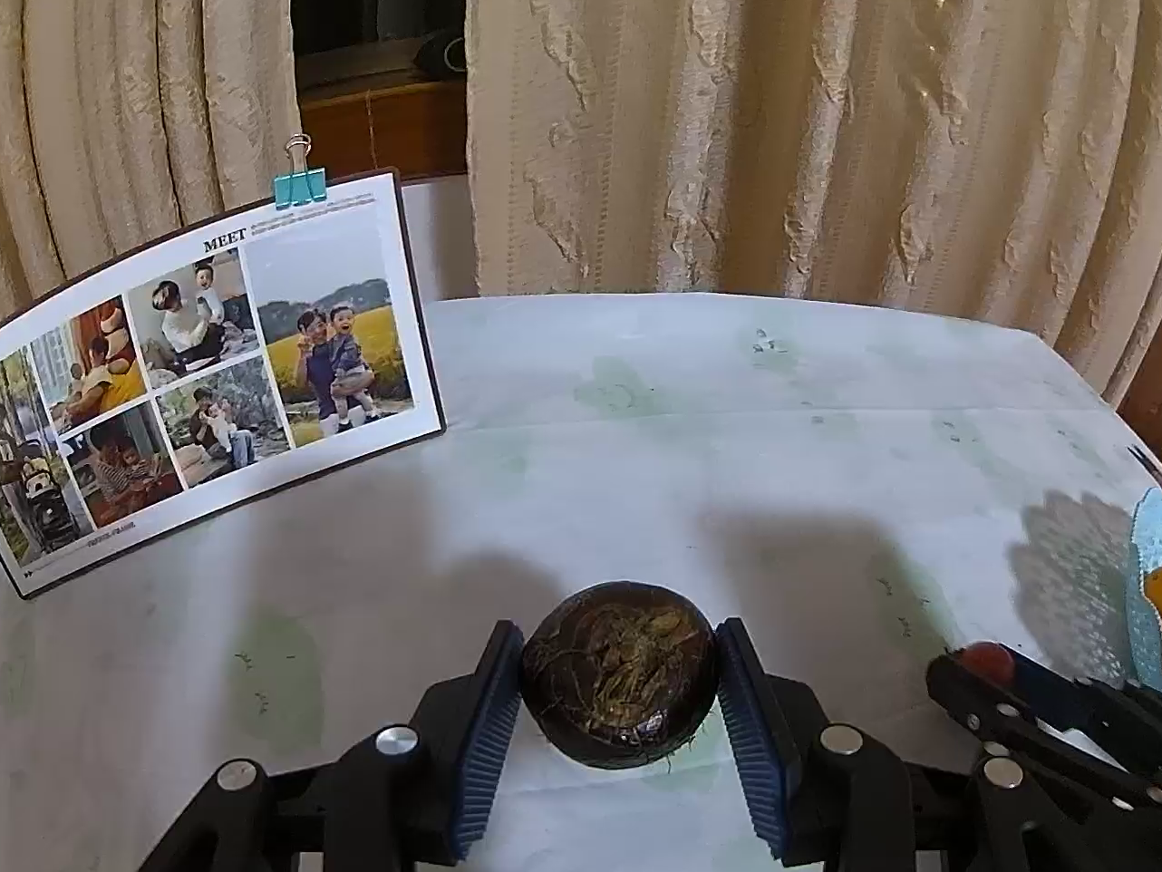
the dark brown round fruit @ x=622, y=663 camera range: 10.2 centimeters.
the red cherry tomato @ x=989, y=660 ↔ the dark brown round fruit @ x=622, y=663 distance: 15.6 centimeters.
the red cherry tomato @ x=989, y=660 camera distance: 16.8 centimeters.
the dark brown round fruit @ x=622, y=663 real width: 4.0 centimeters.
